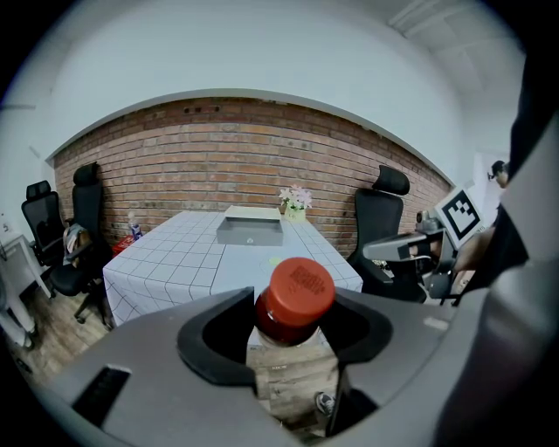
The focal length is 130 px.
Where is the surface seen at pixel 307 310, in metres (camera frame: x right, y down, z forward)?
(0.015, 0.051, 0.069)

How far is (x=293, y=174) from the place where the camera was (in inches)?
31.05

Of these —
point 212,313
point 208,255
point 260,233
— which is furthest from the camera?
point 260,233

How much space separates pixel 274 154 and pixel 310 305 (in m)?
0.80

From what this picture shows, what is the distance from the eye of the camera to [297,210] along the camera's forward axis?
731 millimetres

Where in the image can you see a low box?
(251, 229)

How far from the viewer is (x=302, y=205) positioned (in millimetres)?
697

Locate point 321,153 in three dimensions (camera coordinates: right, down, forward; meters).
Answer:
(0.260, -0.449, 0.764)

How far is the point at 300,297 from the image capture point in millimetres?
72

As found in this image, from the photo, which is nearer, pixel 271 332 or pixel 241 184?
pixel 271 332

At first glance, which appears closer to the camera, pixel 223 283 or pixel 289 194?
pixel 223 283

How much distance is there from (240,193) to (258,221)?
304mm

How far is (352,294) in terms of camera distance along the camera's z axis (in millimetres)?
82

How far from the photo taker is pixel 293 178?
2.620 ft

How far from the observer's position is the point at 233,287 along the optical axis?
0.29 m

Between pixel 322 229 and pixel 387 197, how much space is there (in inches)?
22.47

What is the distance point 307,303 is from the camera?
0.232ft

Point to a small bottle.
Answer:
[293, 300]

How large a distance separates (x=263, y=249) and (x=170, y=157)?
810 mm
